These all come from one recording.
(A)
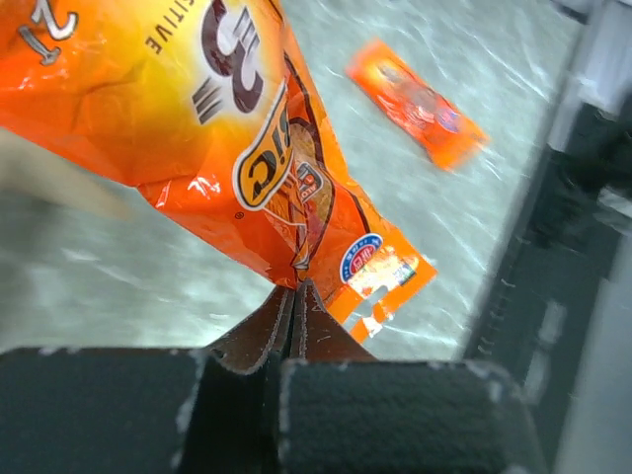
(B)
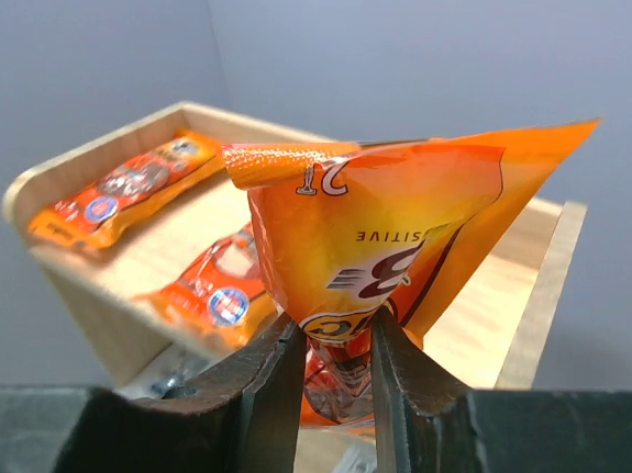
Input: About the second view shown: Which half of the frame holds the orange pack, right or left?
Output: left
